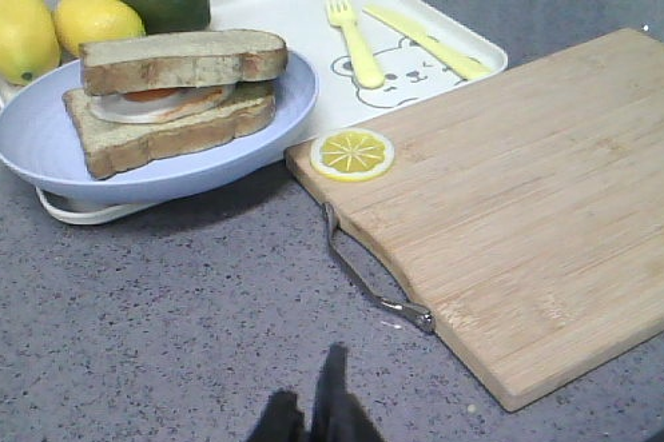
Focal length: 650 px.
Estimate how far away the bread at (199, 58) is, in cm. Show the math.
Real span ≈ 13.3 cm
Edge pixels: (82, 68), (286, 52)
Span in pixels = √((286 − 82)² + (68 − 52)²) = 205 px
Distance = focal length × real span / span in pixels = 650 × 13.3 / 205 = 42.2 cm
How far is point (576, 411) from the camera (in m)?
0.32
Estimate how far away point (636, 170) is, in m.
0.42
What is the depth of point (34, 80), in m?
0.53
